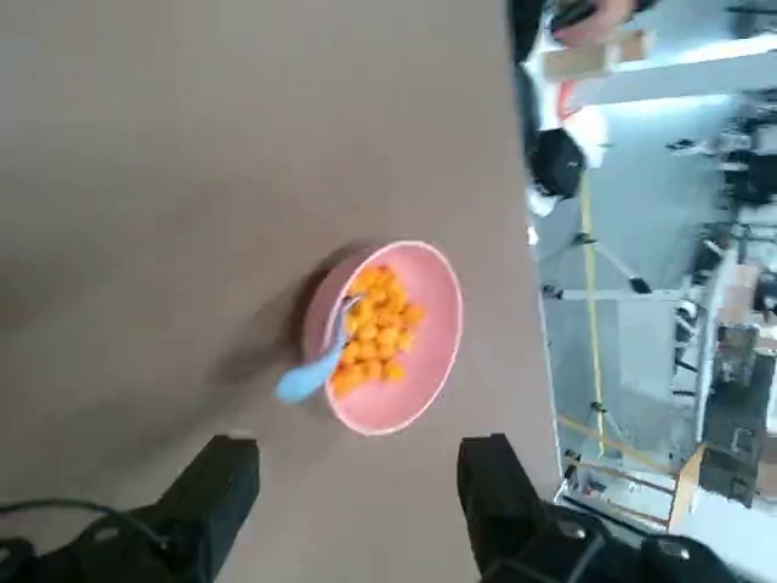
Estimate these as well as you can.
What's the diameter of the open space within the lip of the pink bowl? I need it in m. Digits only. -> 0.127
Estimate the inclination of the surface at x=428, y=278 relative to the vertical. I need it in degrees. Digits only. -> 15
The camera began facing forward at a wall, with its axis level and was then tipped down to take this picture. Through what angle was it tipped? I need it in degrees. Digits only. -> 41
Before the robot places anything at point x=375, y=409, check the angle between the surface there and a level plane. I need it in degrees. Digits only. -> 70
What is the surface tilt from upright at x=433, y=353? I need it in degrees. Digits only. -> 13
